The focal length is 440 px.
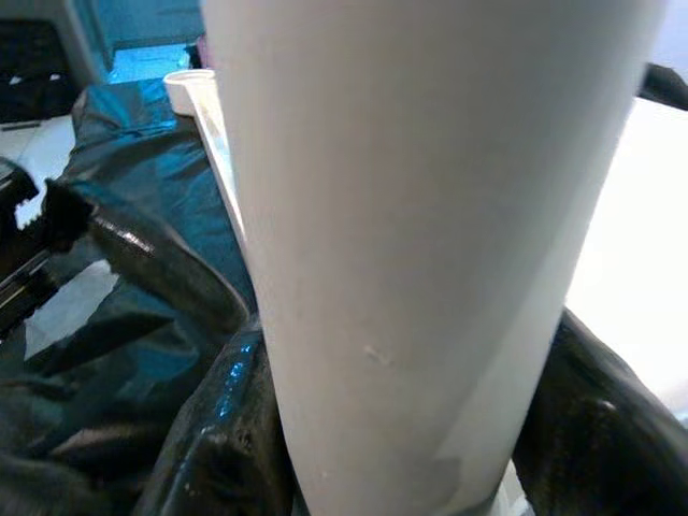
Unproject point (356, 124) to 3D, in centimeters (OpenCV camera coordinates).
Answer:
(0.1, -1.5, 5.1)

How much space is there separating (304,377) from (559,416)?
0.118 ft

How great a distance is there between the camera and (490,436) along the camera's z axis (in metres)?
0.062

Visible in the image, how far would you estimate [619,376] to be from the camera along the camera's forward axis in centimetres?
6.1

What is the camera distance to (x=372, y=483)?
6.1 centimetres

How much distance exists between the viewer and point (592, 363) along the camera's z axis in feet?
0.202

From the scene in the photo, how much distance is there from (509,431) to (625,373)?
0.73 inches

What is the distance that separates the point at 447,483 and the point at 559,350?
25 mm

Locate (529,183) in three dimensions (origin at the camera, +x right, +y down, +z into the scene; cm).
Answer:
(2.4, -0.9, 5.6)

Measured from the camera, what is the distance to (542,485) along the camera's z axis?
0.202 ft

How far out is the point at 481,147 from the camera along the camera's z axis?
0.053 metres

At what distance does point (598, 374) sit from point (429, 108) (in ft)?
0.143

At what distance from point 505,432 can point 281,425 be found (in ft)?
0.108

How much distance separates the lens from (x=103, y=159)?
388 millimetres

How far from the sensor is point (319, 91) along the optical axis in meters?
0.050

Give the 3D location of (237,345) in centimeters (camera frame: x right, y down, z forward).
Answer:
(-1.7, 1.5, 6.8)

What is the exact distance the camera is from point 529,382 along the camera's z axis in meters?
0.063
